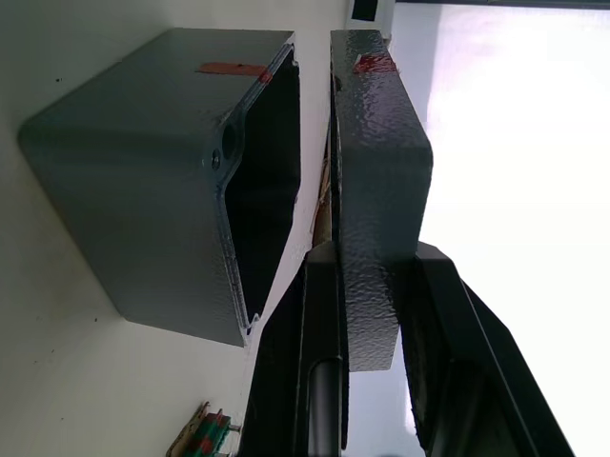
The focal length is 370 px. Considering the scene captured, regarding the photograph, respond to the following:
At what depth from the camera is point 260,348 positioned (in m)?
0.064

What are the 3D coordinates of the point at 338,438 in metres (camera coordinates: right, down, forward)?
(0.006, 0.037, 0.064)

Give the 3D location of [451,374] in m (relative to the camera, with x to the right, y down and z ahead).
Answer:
(0.024, 0.024, 0.060)

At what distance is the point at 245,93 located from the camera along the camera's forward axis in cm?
8.9

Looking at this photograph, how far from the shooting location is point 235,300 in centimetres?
10.3

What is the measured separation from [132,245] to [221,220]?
2.7 cm

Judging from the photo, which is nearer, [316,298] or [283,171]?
[316,298]

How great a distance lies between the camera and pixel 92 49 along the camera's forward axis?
0.089 m

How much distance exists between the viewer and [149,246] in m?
0.091

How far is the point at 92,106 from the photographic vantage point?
8.1 cm

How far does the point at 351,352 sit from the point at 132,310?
0.223 feet

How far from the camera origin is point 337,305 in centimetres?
6.9

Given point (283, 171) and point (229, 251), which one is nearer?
point (229, 251)

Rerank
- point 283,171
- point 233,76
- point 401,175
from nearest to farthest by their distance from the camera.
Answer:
1. point 401,175
2. point 233,76
3. point 283,171

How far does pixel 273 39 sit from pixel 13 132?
7.9 centimetres

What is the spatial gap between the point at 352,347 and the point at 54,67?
0.093 m

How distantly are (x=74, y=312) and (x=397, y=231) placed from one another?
3.40 inches

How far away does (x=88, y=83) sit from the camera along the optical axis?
0.089 metres

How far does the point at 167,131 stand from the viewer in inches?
2.88

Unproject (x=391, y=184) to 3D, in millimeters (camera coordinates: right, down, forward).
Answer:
(16, -7, 67)

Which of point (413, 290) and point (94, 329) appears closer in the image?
point (413, 290)

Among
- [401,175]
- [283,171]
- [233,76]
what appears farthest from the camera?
[283,171]

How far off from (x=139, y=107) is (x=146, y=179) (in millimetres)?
18
